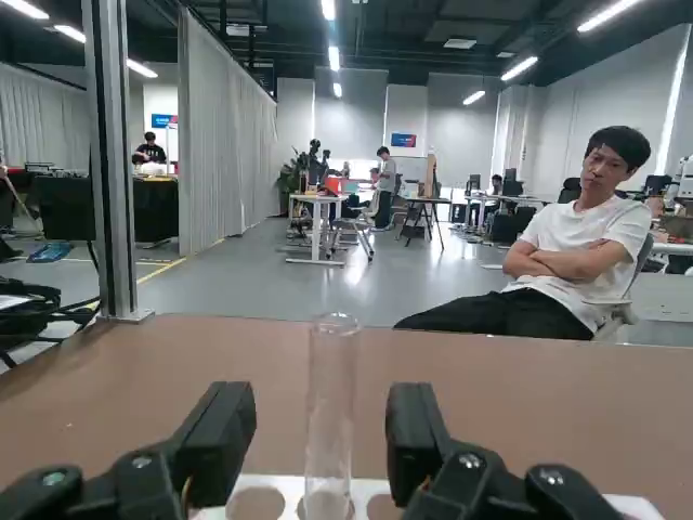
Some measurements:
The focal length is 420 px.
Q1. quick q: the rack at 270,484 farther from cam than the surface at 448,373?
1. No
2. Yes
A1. 1. No

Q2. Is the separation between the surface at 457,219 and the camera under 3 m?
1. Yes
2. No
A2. 2. No

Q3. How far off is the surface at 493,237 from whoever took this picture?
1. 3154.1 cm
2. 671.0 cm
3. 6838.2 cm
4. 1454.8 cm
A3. 2. 671.0 cm

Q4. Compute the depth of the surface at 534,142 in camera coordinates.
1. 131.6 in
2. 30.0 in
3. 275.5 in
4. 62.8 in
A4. 3. 275.5 in

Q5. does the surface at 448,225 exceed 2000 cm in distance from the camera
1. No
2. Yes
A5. 1. No

